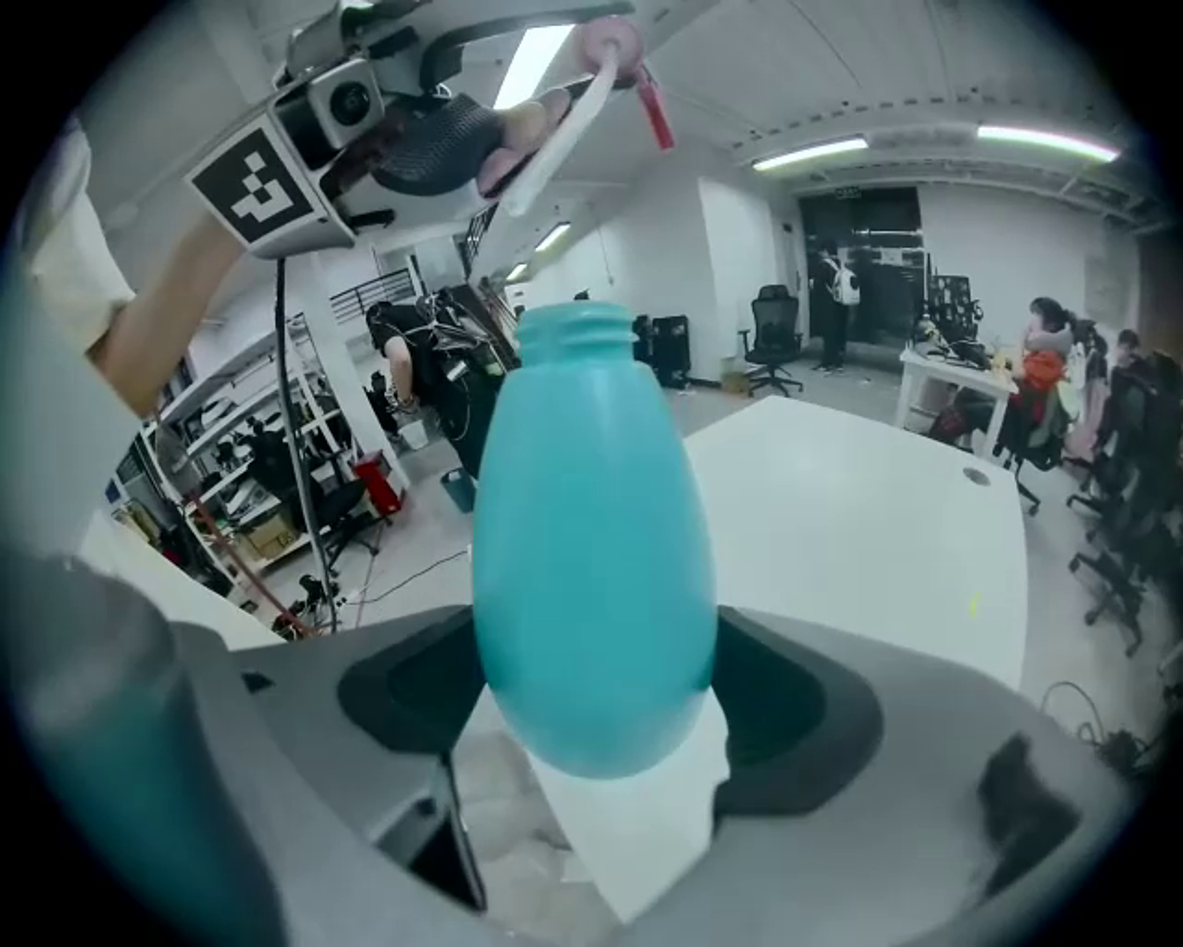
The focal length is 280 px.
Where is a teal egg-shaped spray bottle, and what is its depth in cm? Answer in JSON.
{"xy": [594, 574], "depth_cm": 5.8}
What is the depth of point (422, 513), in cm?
226.0
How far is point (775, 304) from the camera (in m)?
2.561
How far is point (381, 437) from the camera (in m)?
2.466
